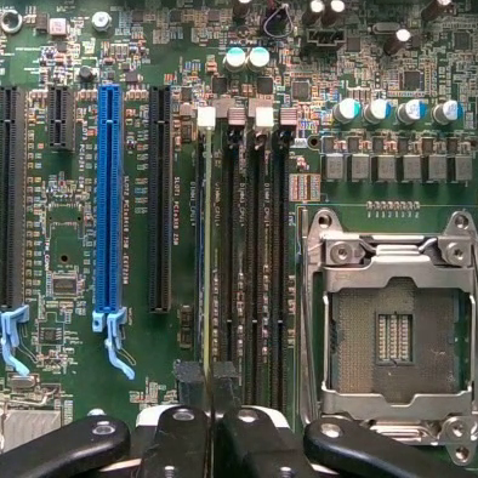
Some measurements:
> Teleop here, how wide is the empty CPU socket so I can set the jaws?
Approximately 45 mm
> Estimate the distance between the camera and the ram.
Approximately 194 mm
